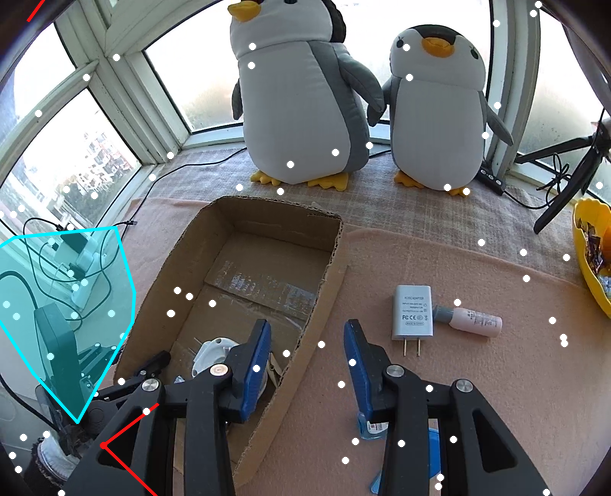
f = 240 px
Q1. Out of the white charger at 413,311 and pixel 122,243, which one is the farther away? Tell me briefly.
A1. Farther: pixel 122,243

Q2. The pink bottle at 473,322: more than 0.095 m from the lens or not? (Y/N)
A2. Y

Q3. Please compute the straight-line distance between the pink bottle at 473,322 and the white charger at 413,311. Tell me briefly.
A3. 0.061 m

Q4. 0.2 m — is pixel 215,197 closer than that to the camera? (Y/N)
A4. N

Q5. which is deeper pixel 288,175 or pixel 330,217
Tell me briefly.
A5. Pixel 288,175 is the more distant one.

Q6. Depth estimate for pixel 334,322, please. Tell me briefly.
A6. 0.218 m or so.

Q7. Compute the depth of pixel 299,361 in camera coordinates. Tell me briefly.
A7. The depth is 0.161 m.

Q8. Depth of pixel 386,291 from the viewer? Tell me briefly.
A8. Roughly 0.221 m from the viewpoint.

